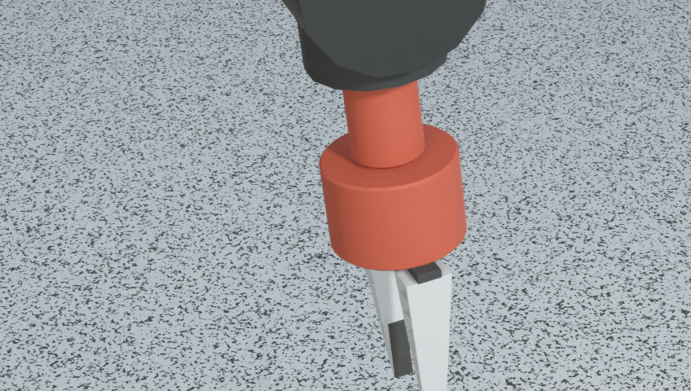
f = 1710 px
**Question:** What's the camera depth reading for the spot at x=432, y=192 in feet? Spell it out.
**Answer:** three feet

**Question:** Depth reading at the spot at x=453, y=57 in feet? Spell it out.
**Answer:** twelve feet

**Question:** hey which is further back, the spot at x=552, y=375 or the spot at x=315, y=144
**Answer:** the spot at x=315, y=144

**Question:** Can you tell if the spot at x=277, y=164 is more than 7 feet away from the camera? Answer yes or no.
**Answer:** yes

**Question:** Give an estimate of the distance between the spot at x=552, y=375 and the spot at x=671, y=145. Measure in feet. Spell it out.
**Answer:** three feet

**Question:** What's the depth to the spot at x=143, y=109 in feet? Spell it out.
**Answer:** eleven feet

